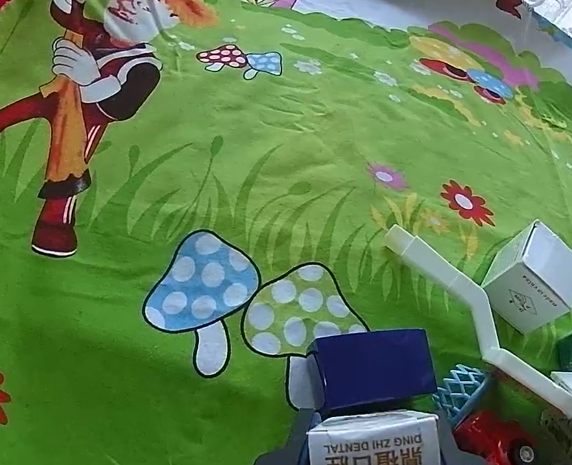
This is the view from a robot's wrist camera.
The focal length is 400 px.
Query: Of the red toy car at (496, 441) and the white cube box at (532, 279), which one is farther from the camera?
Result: That would be the white cube box.
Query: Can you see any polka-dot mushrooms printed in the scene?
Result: Yes, there are polka-dot mushrooms printed in the scene.
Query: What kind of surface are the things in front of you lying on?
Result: They are lying on a cloth printed with a colourful cartoon garden scene.
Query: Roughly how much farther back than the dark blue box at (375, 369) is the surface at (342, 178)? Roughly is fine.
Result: That's about 0.08 m.
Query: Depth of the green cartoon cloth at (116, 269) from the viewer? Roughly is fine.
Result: Maybe 0.17 m.
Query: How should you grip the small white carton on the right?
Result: Gently by opposite sides, without crushing it.
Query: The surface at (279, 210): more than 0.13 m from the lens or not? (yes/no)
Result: yes
